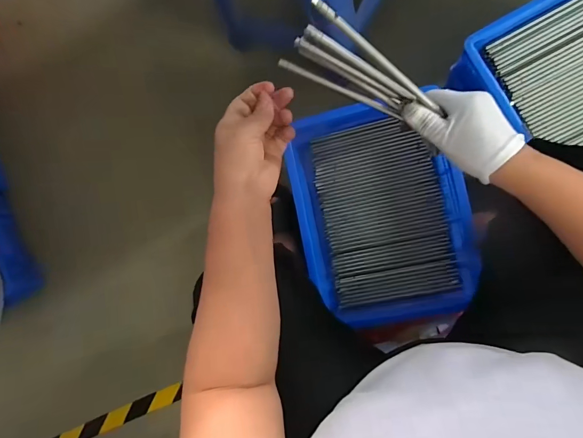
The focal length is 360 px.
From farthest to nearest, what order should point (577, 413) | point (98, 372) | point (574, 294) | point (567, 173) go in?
1. point (98, 372)
2. point (574, 294)
3. point (567, 173)
4. point (577, 413)

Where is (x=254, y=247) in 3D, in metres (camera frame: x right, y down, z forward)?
(-0.037, 0.029, 0.362)

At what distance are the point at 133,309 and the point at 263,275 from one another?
1.29m

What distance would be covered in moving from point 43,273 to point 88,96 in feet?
2.13

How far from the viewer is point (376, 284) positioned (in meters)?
0.74

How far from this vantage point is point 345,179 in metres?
0.75

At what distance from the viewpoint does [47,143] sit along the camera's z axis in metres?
1.31

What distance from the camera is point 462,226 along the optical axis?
65.4 centimetres

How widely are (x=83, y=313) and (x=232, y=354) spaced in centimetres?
120.6

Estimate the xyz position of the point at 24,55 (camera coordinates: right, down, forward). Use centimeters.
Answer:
(-85.6, -52.5, 117.2)

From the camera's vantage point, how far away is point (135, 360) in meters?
1.43

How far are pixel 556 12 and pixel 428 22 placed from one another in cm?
83.3

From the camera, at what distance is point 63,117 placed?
4.286 ft

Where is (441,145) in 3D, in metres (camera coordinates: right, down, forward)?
(0.149, -0.072, 0.346)

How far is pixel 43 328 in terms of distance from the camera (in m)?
1.23

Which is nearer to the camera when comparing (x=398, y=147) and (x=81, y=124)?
(x=398, y=147)

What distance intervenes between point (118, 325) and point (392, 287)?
1144 mm

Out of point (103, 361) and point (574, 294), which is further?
point (103, 361)

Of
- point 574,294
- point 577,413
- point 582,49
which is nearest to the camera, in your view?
point 577,413

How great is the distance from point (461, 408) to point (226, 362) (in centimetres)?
20.8

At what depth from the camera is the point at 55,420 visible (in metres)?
1.22

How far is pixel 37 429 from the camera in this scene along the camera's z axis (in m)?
1.18

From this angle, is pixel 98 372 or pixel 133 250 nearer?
pixel 98 372
